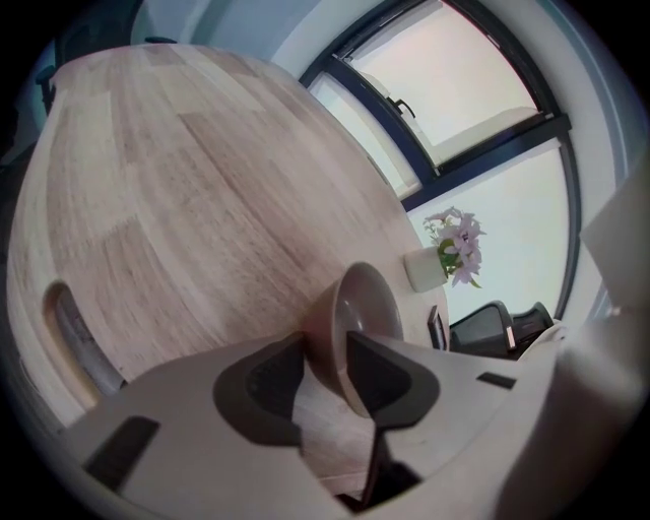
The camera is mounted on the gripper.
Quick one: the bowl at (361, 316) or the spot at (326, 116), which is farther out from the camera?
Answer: The spot at (326, 116)
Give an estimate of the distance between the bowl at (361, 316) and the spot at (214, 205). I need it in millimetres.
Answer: 165 millimetres
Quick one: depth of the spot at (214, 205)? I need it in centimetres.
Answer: 10.4 centimetres
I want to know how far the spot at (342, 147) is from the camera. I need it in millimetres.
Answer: 340 millimetres
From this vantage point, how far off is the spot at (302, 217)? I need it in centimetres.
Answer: 16.4 centimetres
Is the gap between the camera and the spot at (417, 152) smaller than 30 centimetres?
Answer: No
